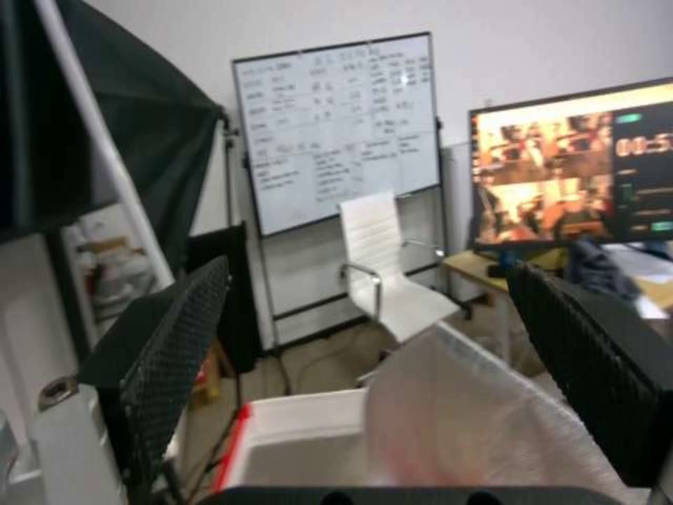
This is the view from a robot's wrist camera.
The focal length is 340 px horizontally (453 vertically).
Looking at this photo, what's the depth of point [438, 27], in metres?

2.545

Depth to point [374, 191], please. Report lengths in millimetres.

2503

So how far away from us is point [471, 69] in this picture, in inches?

105.3

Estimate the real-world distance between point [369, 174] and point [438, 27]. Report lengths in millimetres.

1003

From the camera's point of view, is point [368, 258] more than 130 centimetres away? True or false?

true

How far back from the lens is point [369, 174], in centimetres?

247.0

